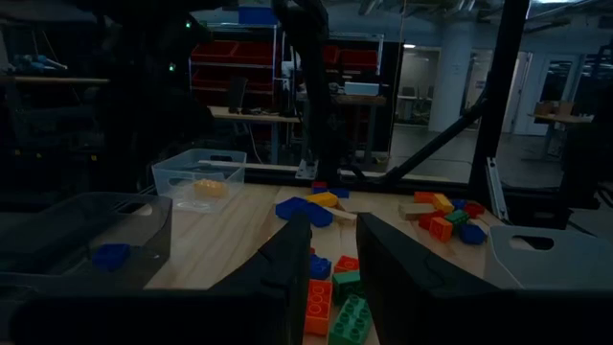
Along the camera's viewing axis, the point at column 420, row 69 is 4.0 m out.
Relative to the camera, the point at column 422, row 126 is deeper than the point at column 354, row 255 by 3.7 m.
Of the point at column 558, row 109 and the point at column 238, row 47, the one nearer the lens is the point at column 238, row 47.
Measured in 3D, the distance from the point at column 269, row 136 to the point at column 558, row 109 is 3.7 m.
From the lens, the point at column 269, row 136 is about 3.4 m away.
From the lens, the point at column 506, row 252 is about 0.4 m away.
